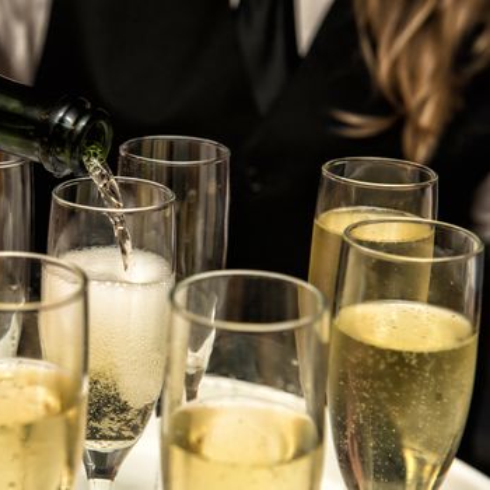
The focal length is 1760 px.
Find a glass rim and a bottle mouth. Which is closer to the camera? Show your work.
Glass rim: at (249, 325), depth: about 57.6 cm
Bottle mouth: at (76, 136), depth: about 68.9 cm
Depths: 57.6 < 68.9
Closer: glass rim
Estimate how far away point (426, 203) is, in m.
0.742
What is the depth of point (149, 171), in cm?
75.0
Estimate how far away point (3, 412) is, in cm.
59.3
